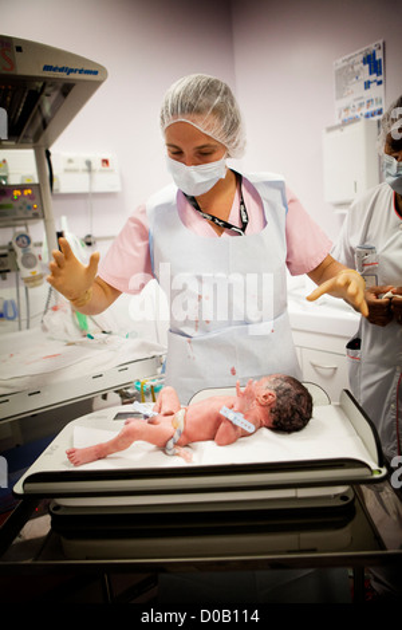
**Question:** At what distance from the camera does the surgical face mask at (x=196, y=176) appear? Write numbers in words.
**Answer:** One hundred forty centimetres.

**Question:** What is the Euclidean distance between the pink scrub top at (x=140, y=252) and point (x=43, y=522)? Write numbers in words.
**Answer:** Seventy-two centimetres.

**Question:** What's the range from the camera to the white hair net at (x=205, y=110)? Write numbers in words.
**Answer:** One hundred thirty-six centimetres.

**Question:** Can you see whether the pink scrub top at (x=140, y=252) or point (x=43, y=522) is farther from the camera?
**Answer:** The pink scrub top at (x=140, y=252).

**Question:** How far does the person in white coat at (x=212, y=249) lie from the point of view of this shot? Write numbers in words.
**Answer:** One hundred thirty-nine centimetres.

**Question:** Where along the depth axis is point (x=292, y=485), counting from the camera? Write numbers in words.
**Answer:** One hundred six centimetres.

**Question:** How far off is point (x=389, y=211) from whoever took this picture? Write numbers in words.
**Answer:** One hundred seventy-one centimetres.

